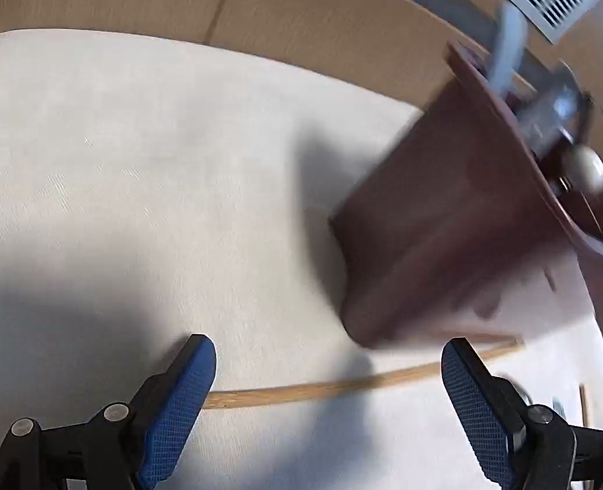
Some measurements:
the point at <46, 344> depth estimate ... 9.7 centimetres
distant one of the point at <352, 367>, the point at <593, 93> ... the point at <593, 93>
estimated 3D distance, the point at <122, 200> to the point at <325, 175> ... 11.0 centimetres
